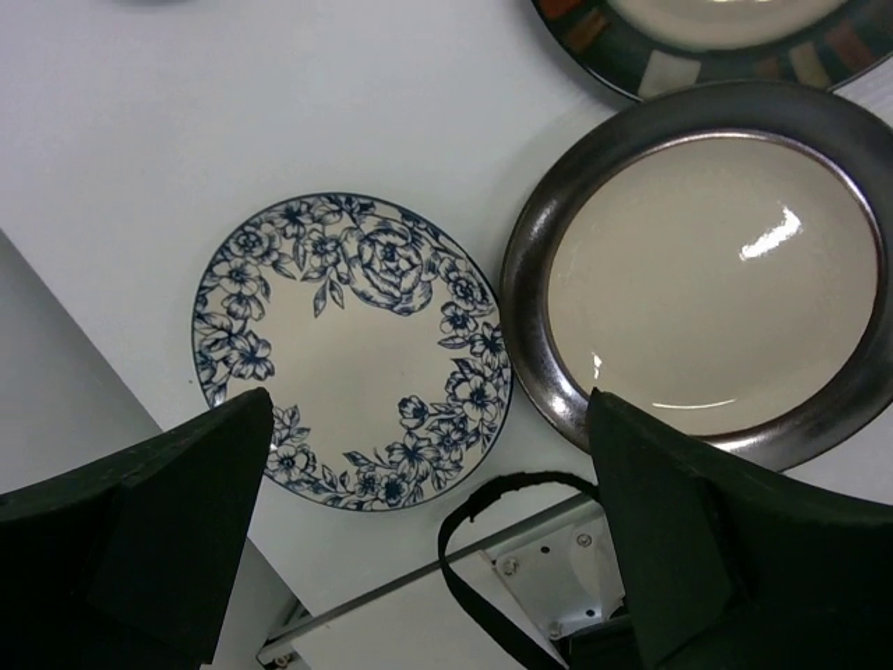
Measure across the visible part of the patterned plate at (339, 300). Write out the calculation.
Physical size ≈ 21.3 cm
Opposite edges: (249, 220), (459, 479)
Apparent size = √((459 − 249)² + (479 − 220)²) = 333 px
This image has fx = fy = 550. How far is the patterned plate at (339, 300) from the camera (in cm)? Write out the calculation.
Distance = focal length × physical size / apparent size = 550 × 21.3 / 333 = 35.2 cm
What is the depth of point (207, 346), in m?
0.371
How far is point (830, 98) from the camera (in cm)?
25.6
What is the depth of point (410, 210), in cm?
33.7
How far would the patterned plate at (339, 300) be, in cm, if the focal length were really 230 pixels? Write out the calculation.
Distance = focal length × physical size / apparent size = 230 × 21.3 / 333 = 14.7 cm
